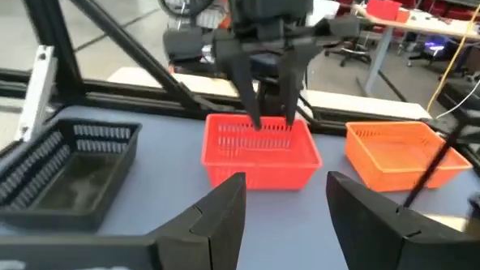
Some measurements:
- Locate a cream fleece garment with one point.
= not in this picture
